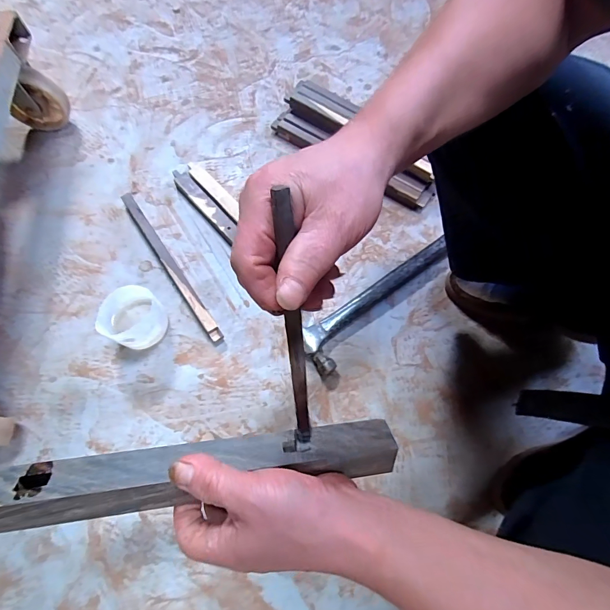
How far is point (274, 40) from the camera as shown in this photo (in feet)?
2.98

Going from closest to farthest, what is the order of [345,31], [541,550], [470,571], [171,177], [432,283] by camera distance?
[470,571] → [541,550] → [432,283] → [171,177] → [345,31]

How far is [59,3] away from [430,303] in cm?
122.1

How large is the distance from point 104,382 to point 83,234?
0.31 metres

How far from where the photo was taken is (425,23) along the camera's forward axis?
3.036 feet

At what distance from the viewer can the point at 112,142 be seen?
799 millimetres

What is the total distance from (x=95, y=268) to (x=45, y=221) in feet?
0.54

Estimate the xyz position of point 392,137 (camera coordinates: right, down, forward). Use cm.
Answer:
(5.3, -10.1, 22.6)

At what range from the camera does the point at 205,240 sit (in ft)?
2.35

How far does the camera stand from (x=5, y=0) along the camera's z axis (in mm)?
956

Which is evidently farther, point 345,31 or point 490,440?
point 345,31

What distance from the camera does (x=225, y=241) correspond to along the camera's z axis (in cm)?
71.9

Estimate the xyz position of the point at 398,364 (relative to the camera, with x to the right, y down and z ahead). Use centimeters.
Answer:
(16.0, 10.3, 63.0)

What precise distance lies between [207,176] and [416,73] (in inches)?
23.37

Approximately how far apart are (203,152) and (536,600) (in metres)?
0.83

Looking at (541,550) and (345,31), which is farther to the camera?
(345,31)

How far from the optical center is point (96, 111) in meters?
0.83

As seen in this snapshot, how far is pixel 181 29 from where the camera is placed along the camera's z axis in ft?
3.02

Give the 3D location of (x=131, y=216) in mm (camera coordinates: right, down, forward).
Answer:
(-343, -175, 719)

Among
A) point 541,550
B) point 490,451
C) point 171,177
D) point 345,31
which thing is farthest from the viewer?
point 345,31

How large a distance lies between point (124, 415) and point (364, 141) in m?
0.58

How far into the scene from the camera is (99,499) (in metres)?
0.23

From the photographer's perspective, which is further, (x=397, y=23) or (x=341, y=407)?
(x=397, y=23)
